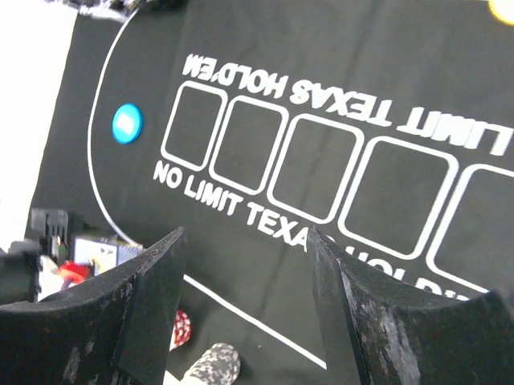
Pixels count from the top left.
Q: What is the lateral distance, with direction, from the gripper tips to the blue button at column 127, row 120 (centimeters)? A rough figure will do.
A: It's 17 cm left.
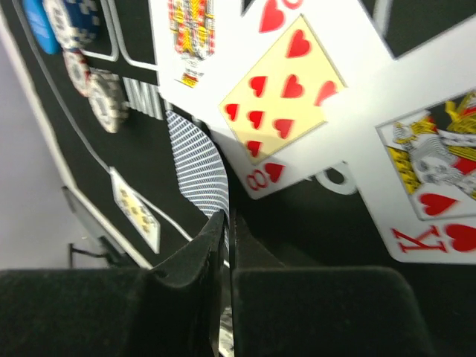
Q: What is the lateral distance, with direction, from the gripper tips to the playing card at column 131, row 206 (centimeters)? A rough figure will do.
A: It's 11 cm left.
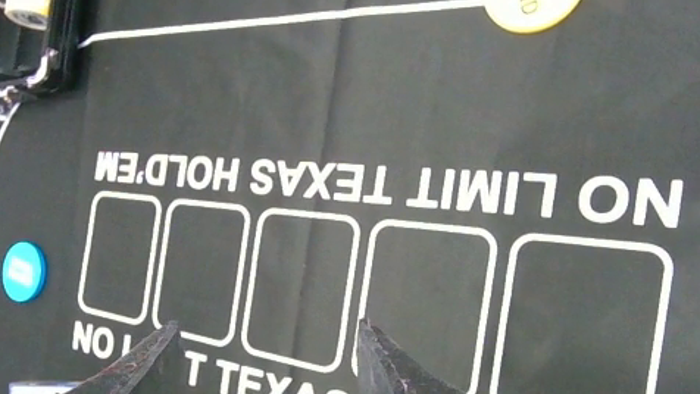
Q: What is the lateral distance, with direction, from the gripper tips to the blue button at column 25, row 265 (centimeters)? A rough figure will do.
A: It's 22 cm left.
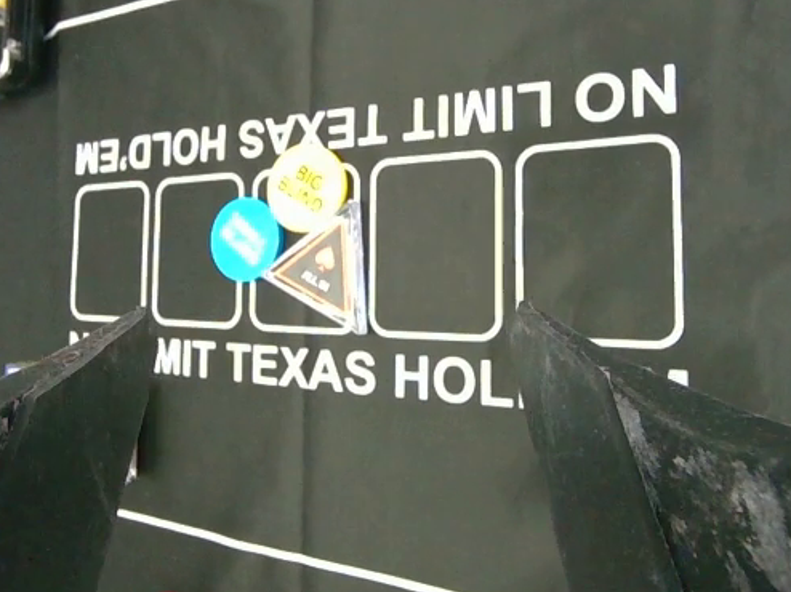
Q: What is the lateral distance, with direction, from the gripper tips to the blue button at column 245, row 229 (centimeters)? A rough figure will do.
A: It's 6 cm left.
